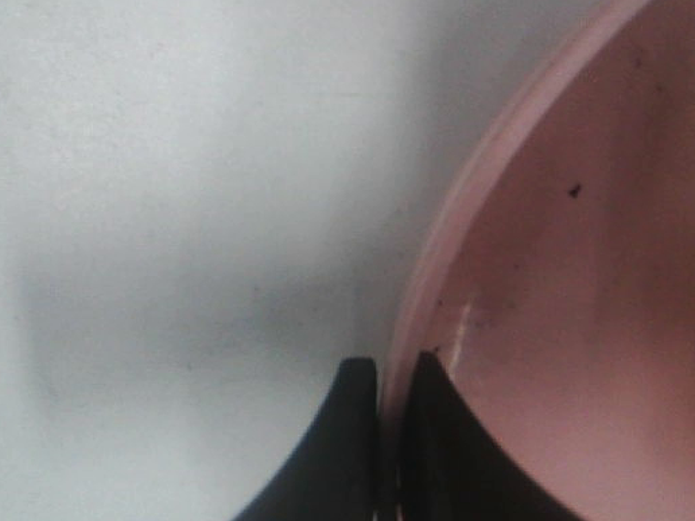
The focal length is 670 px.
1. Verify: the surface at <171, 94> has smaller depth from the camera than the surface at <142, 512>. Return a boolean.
true
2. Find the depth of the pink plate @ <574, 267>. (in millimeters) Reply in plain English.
Roughly 124 mm from the viewpoint.
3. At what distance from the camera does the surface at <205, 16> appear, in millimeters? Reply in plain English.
It's 104 mm away.
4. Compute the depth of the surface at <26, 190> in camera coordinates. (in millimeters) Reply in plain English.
111 mm or so.
